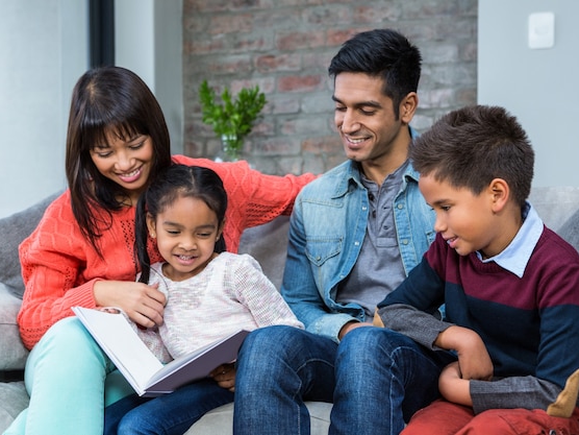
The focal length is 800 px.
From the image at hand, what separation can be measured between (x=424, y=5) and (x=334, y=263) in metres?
1.92

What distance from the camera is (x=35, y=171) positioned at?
3.07 metres

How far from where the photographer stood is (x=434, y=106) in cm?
337

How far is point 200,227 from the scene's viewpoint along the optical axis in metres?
1.64

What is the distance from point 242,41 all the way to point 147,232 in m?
2.04

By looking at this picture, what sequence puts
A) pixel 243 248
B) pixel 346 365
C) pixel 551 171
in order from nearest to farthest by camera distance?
pixel 346 365, pixel 243 248, pixel 551 171

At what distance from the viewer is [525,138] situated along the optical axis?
142cm

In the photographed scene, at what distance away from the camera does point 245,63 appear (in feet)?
11.9

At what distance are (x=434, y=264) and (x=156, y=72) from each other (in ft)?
7.45

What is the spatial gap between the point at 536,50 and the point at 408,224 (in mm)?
1542

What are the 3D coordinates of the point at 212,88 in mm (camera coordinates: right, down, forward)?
(-348, -587, 3664)

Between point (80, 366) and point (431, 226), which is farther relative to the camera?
point (431, 226)

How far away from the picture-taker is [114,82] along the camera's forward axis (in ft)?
5.74

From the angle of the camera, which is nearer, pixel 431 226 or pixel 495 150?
pixel 495 150

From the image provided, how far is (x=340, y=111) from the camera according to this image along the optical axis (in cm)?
182

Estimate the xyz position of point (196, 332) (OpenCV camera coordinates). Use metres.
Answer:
(-0.19, 0.23, 1.61)

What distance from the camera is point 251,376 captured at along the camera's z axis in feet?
4.36

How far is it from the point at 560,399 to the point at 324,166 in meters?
2.36

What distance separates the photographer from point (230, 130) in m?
3.47

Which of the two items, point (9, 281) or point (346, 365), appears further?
point (9, 281)

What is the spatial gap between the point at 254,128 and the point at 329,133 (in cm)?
34

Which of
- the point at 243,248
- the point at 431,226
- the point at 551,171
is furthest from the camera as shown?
the point at 551,171

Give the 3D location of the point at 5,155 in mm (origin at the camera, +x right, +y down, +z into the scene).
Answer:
(-1027, -222, 2924)
